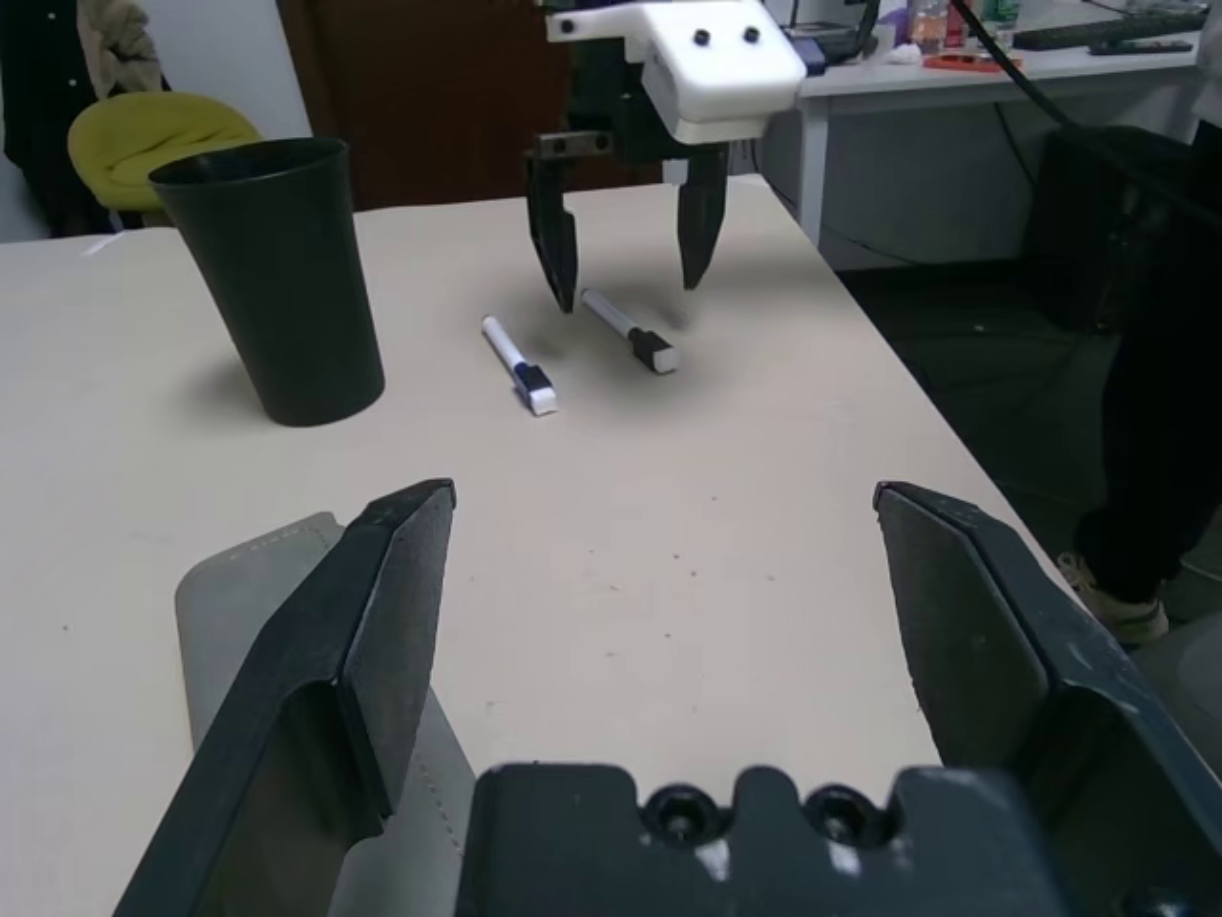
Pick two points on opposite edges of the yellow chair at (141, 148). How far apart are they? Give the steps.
Real size ~ 29.2 cm
Edges: (90, 188), (208, 97)
Size in pixels = sqrt((208 - 90)**2 + (188 - 97)**2) = 149 px
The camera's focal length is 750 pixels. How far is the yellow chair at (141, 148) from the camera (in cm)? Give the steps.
Distance from the camera = focal length * real size / size in pixels = 750 * 29.2 / 149 = 147.0 cm
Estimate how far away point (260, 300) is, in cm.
34.3
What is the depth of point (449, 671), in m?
0.229
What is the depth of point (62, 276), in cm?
58.9
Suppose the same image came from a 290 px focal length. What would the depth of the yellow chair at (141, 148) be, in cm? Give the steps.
Distance from the camera = focal length * real size / size in pixels = 290 * 29.2 / 149 = 56.8 cm
